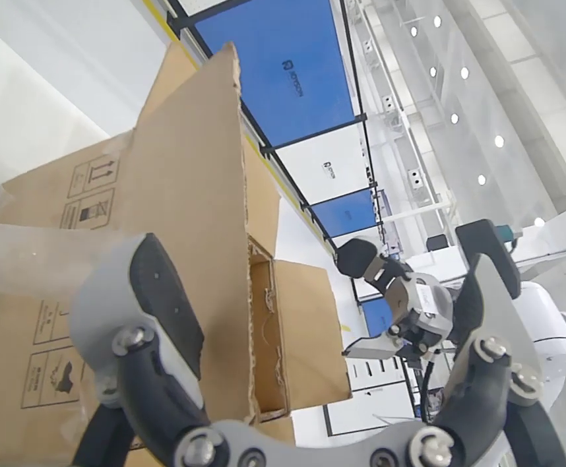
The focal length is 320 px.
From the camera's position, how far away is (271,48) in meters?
2.31

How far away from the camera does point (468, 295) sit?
0.10 m

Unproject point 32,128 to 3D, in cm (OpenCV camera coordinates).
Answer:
(-27.8, -11.7, 36.8)

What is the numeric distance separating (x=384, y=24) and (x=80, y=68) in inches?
288.80

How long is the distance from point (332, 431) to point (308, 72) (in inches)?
124.45

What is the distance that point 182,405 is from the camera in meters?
0.07

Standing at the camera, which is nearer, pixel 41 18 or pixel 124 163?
pixel 124 163

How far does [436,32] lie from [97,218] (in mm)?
7569

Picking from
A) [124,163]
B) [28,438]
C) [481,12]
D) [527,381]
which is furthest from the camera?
[481,12]

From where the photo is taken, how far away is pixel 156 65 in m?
1.83

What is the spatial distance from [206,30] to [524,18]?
5.04 m

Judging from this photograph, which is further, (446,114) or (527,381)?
(446,114)

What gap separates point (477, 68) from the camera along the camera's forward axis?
519.1 centimetres

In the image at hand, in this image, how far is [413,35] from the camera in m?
6.57

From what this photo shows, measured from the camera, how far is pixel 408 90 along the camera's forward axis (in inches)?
260.48

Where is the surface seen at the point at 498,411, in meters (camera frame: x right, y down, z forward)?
(0.048, 0.040, 0.064)

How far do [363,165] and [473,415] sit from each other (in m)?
3.67

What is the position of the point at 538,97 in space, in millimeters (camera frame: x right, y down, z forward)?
(3669, -1976, 4082)

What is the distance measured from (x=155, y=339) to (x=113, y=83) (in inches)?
66.89

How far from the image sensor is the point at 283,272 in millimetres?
542

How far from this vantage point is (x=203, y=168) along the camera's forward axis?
7.75 inches

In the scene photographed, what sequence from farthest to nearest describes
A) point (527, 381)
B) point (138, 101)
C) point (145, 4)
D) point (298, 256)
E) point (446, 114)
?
point (446, 114) > point (298, 256) > point (145, 4) > point (138, 101) > point (527, 381)

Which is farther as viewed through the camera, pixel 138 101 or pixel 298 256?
pixel 298 256
